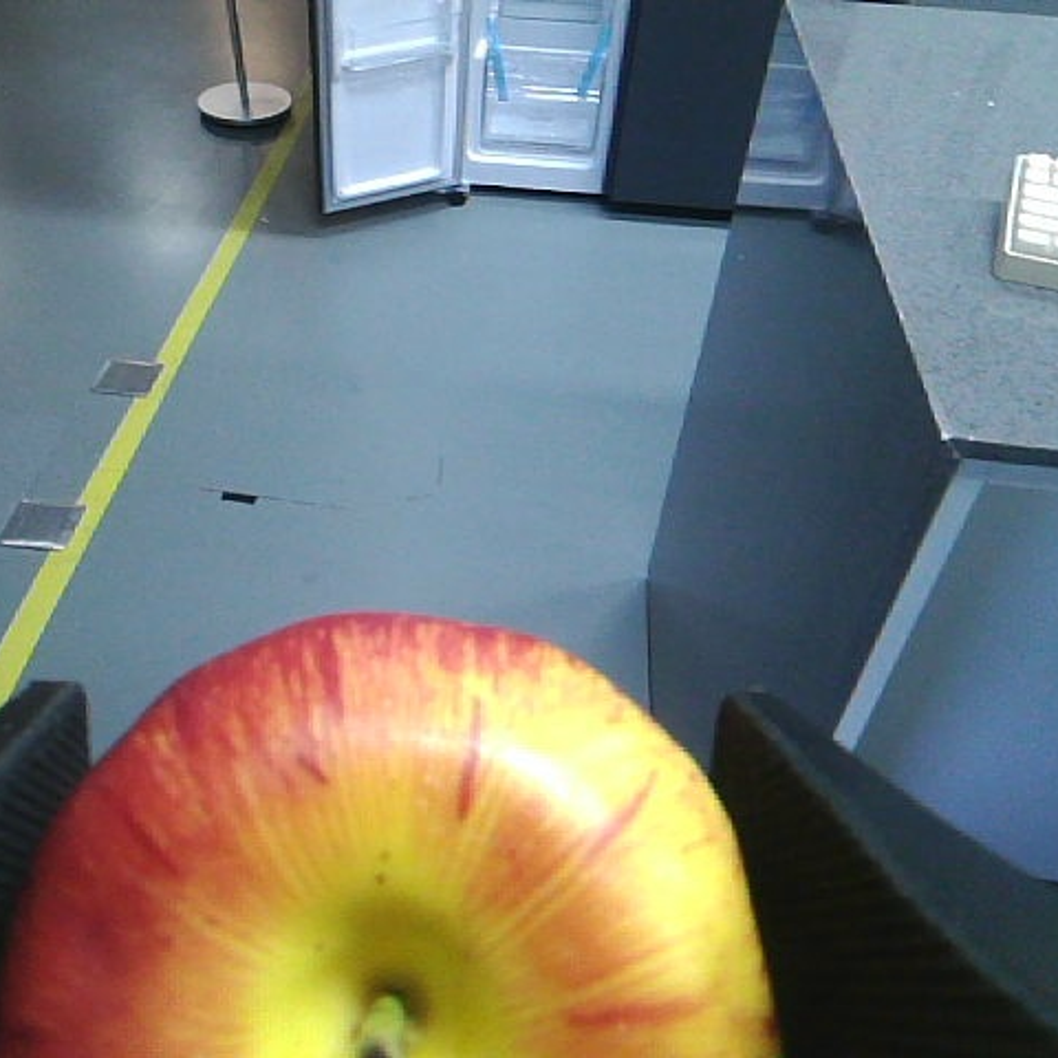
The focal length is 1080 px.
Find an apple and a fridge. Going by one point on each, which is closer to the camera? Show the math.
Apple: pixel (389, 836), depth ≈ 8.8 cm
Fridge: pixel (450, 98), depth ≈ 259.7 cm
Comparison: 8.8 < 259.7
Closer to the camera: apple
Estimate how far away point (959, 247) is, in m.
0.799
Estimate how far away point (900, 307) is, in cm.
74.5
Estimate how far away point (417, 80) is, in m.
2.521
